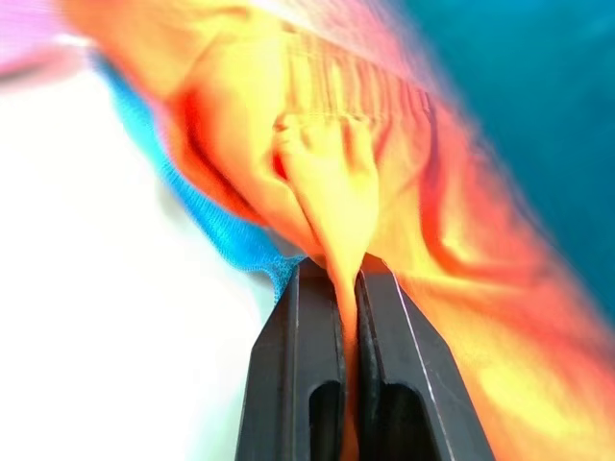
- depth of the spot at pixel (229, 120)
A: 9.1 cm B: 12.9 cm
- A
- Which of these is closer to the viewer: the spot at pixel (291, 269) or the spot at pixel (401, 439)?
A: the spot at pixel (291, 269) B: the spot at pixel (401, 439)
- B
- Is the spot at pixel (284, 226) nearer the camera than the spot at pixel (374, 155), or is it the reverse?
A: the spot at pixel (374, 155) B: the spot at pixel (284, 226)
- B
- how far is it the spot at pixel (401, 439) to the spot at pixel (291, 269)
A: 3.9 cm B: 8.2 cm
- A
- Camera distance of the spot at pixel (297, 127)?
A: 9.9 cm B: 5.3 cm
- A
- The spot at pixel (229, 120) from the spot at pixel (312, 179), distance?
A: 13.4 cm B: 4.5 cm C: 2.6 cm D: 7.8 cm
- C
